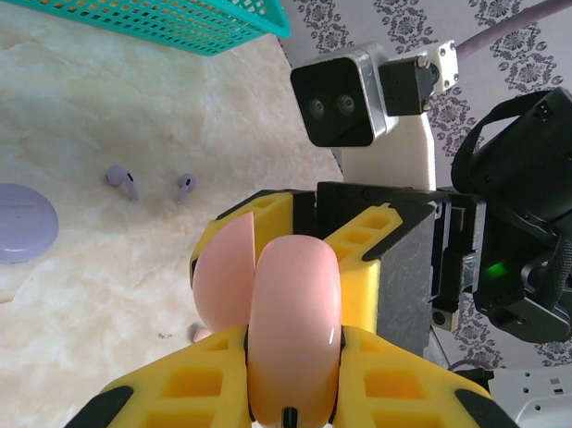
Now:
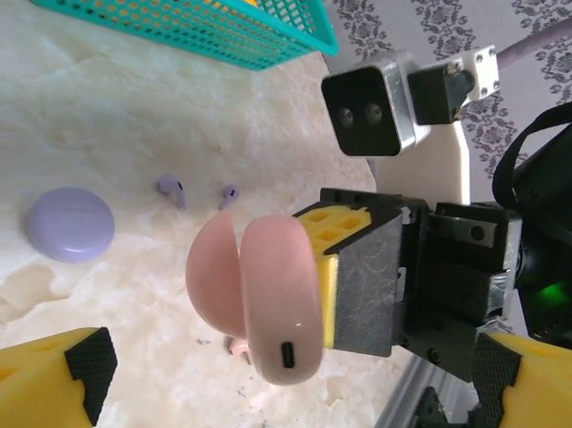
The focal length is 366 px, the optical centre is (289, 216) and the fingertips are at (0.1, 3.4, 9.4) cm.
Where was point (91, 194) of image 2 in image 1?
[29, 190]
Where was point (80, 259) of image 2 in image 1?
[21, 258]
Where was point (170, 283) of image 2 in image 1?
[126, 278]
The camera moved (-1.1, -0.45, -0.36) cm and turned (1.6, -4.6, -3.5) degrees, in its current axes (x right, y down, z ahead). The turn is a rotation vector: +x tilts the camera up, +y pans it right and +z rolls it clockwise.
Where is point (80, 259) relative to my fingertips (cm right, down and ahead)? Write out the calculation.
Match in image 1: (21, 258)
Lens distortion: too large to triangulate
Depth by eye ≈ 22.5 cm
Right of the camera ≈ -13.0 cm
Down from the camera ≈ 2.7 cm
From the fingertips = (right, down, depth) − fingertips = (-13.0, 2.7, 22.5) − (0.1, 3.4, 9.4) = (-13.1, -0.7, 13.1) cm
Between the fingers? no
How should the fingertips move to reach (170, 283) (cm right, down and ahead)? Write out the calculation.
Match in image 1: (126, 278)
Lens distortion: small, but the point shifts too little to triangulate reliably
Depth by eye ≈ 28.5 cm
Right of the camera = (x − centre x) × depth / focal length = (170 − 289) × 28.5 / 366 = -9.3 cm
Down from the camera = (y − centre y) × depth / focal length = (283 − 216) × 28.5 / 366 = 5.2 cm
From the fingertips = (right, down, depth) − fingertips = (-9.3, 5.2, 28.5) − (0.1, 3.4, 9.4) = (-9.4, 1.8, 19.1) cm
Between the fingers? no
